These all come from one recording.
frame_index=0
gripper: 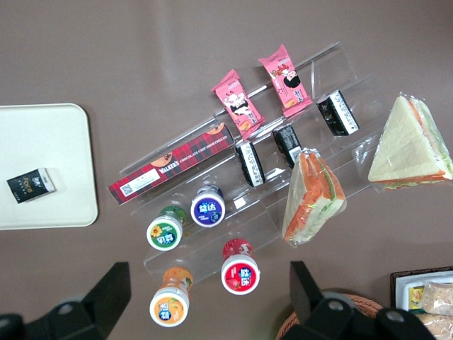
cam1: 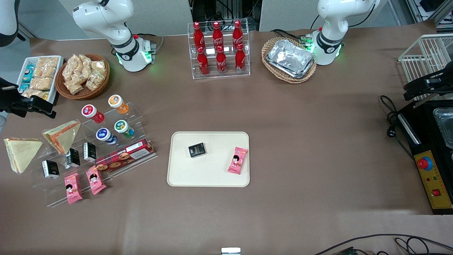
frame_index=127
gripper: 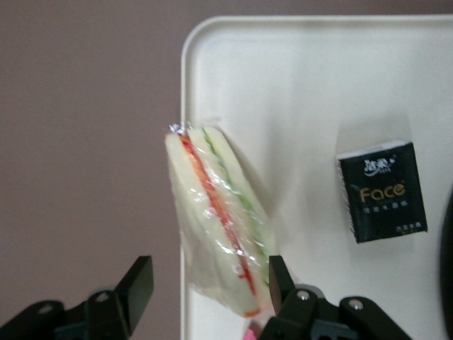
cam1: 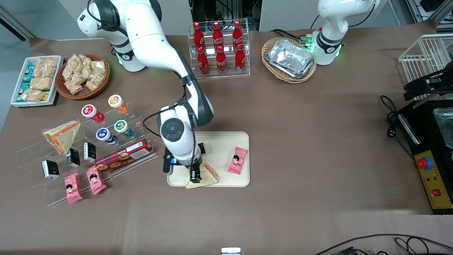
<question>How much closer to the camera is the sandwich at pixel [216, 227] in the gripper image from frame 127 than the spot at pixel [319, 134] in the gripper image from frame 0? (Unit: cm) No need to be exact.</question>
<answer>39cm.</answer>
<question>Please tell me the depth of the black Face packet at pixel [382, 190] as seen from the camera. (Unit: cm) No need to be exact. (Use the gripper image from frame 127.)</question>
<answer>20cm.</answer>
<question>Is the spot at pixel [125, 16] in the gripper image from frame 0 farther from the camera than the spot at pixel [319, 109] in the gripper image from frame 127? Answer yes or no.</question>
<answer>Yes.</answer>
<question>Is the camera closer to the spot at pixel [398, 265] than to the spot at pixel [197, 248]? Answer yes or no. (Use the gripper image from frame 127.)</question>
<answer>No.</answer>
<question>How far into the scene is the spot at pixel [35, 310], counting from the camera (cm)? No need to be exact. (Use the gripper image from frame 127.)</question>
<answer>9cm.</answer>
